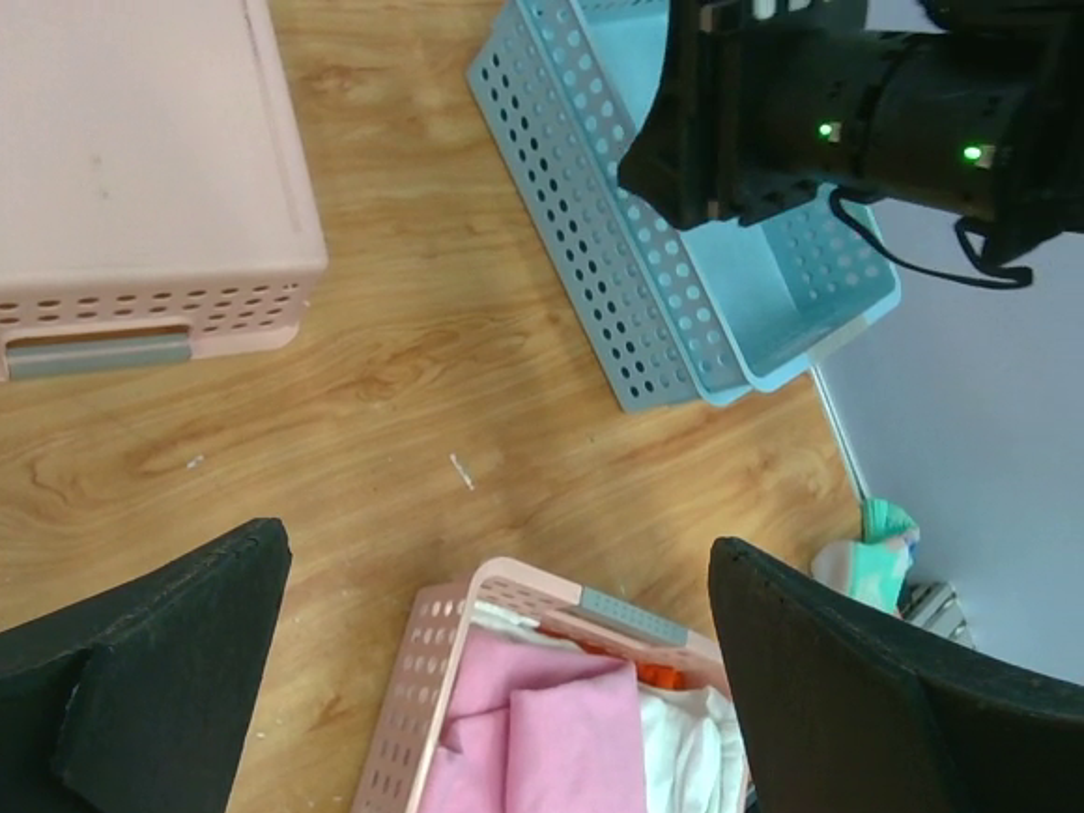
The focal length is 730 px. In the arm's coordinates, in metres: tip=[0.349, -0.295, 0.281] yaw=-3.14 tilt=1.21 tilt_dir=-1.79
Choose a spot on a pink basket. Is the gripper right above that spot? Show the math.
Pink basket: pixel (567, 608)
Where the gripper would land: (231, 608)
Gap right in the picture ≈ 0.160 m
Gap up in the picture ≈ 0.007 m
Picture right, in the arm's axes = (cos(yaw), sin(yaw)) = (cos(-3.14), sin(-3.14)) = (-1.000, -0.002)
Picture up, in the arm's axes = (-sin(yaw), cos(yaw)) = (0.002, -1.000)
Move = gap right · picture right + gap up · picture up = 0.160 · (-1.000, -0.002) + 0.007 · (0.002, -1.000) = (-0.160, -0.007) m
Goal = tip + move = (0.349, -0.295) + (-0.160, -0.007) = (0.189, -0.302) m
Length of the move = √((-0.160)² + (-0.007)²) = 0.160 m
Lined up (within 0.02 m)? 0.160 ≥ 0.02, so no
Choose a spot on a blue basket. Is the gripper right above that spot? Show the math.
Blue basket: pixel (716, 313)
Where the gripper would land: (231, 608)
Gap right in the picture ≈ 0.228 m
Gap up in the picture ≈ 0.177 m
Picture right, in the arm's axes = (cos(yaw), sin(yaw)) = (cos(-3.14), sin(-3.14)) = (-1.000, -0.002)
Picture up, in the arm's axes = (-sin(yaw), cos(yaw)) = (0.002, -1.000)
Move = gap right · picture right + gap up · picture up = 0.228 · (-1.000, -0.002) + 0.177 · (0.002, -1.000) = (-0.228, -0.177) m
Goal = tip + move = (0.349, -0.295) + (-0.228, -0.177) = (0.121, -0.472) m
Length of the move = √((-0.228)² + (-0.177)²) = 0.289 m
Lined up (within 0.02 m)? 0.289 ≥ 0.02, so no
